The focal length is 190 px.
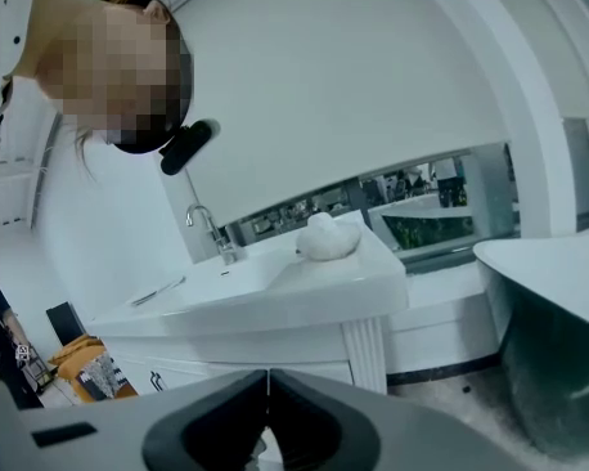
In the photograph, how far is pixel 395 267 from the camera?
187 millimetres

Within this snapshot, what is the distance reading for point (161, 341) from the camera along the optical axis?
1.143 feet

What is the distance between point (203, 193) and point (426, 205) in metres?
1.49

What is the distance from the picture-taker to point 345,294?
0.19 metres

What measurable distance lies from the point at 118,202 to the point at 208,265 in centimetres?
77.4

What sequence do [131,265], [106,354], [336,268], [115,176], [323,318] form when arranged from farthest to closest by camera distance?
[131,265] > [115,176] > [106,354] > [336,268] > [323,318]

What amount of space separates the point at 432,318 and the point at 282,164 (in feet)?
2.86

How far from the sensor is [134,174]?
0.84 meters

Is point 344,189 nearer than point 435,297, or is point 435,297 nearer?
point 435,297

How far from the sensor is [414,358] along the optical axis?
0.68 meters

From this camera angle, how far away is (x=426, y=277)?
831 mm

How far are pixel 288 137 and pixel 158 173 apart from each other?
0.63 m

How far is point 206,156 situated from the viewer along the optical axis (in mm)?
919

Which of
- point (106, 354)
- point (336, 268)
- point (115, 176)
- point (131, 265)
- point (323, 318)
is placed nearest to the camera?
point (323, 318)

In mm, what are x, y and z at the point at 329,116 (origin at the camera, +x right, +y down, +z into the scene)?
(151, -490, 761)

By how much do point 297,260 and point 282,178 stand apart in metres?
0.50

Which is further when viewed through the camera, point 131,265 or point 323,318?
point 131,265

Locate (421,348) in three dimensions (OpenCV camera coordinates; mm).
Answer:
(542, 442, 660)

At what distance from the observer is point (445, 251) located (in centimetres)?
94.0

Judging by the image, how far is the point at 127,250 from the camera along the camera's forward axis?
38.27 inches

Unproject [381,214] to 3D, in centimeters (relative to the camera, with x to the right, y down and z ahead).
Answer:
(69.9, -18.1, 154.1)

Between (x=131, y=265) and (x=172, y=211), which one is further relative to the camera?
(x=131, y=265)

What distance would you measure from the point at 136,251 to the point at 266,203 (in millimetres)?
847
